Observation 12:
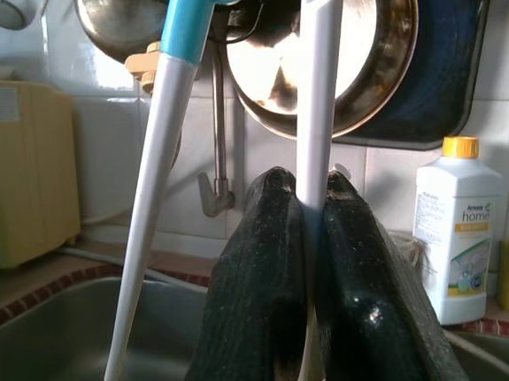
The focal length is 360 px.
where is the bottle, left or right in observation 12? Right.
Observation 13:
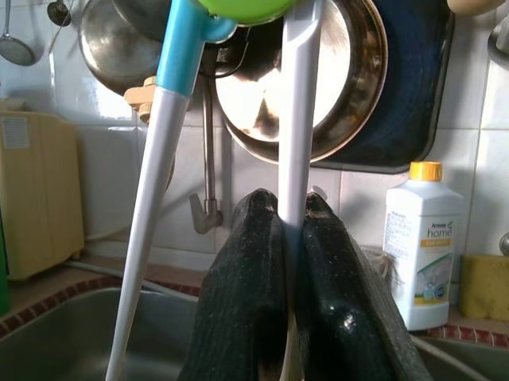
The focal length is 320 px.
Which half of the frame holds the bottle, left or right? Right.
